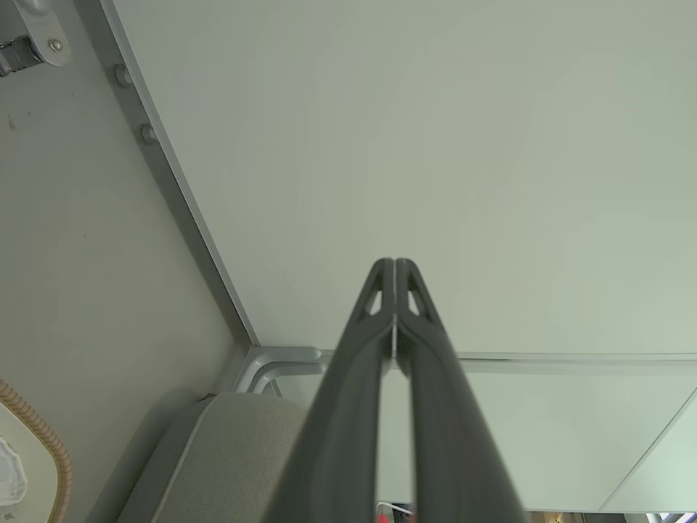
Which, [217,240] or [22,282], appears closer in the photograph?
[22,282]

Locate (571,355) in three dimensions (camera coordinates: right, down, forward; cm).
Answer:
(51.8, 22.0, 77.4)

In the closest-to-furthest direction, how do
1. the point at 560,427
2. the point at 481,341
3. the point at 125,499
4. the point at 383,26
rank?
1. the point at 383,26
2. the point at 125,499
3. the point at 481,341
4. the point at 560,427

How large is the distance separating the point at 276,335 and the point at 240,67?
1.966ft

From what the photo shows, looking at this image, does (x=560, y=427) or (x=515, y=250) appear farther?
(x=560, y=427)

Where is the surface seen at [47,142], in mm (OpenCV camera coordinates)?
(-414, -165, 504)

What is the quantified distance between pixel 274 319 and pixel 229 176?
1.188 feet

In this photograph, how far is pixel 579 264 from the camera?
0.62 m

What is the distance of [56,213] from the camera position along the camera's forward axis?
1.712ft

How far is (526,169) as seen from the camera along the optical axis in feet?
1.75

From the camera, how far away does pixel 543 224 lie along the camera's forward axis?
0.59m

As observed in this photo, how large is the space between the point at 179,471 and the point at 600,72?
0.88m

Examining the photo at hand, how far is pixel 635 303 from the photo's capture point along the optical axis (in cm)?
65.2

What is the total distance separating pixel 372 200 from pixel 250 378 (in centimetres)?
58.8

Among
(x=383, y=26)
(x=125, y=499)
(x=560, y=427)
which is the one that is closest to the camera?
(x=383, y=26)

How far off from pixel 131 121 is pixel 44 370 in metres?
0.42

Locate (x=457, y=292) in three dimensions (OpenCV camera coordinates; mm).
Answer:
(227, 64, 720)

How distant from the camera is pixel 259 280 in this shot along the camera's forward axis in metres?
0.79

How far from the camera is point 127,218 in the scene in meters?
0.64

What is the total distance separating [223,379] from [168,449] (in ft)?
0.87

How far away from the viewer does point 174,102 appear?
579 mm

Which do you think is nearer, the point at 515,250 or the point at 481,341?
the point at 515,250

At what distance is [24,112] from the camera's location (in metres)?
0.47
